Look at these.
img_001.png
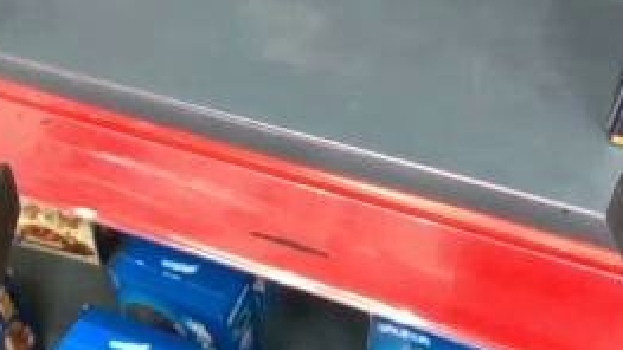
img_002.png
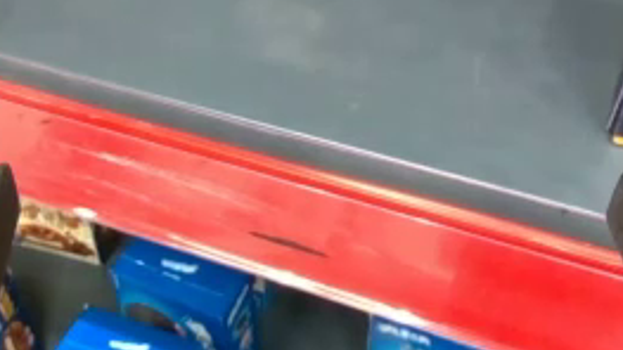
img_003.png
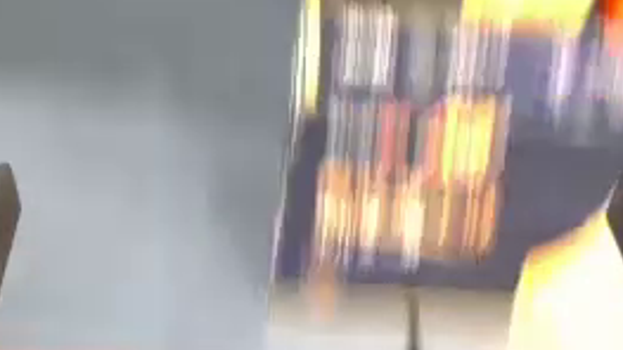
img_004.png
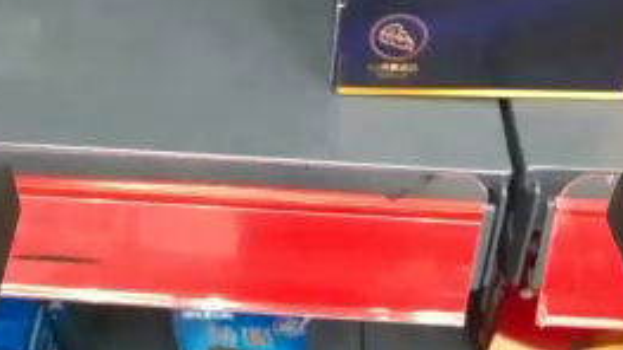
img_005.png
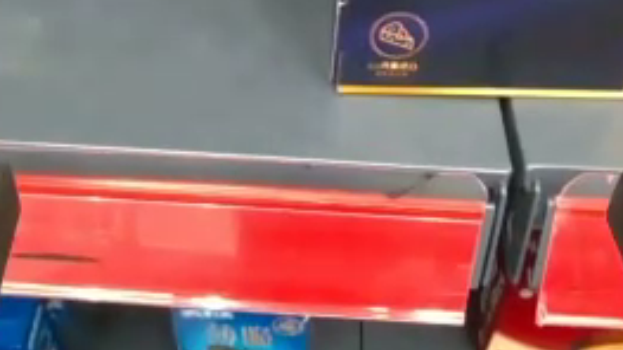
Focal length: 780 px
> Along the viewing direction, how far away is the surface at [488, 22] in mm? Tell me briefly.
Estimated at 242 mm.
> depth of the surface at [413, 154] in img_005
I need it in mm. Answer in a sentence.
That's 241 mm.
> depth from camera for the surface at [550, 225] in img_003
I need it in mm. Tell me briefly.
Depth: 275 mm.
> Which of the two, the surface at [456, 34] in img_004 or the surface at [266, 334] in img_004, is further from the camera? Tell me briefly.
The surface at [266, 334] in img_004.
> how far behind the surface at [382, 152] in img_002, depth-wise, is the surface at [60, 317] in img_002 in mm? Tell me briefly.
396 mm, approximately.
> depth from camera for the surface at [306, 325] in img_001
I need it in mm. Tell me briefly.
667 mm.
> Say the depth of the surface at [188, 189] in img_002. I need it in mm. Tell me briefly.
258 mm.
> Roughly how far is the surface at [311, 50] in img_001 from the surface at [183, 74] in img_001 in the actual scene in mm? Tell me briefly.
46 mm or so.
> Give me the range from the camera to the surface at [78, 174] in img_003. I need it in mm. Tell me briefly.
Roughly 324 mm from the viewpoint.
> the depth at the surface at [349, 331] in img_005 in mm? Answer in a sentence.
I'd estimate 670 mm.
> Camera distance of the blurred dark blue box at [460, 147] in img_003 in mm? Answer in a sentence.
I'd say 254 mm.
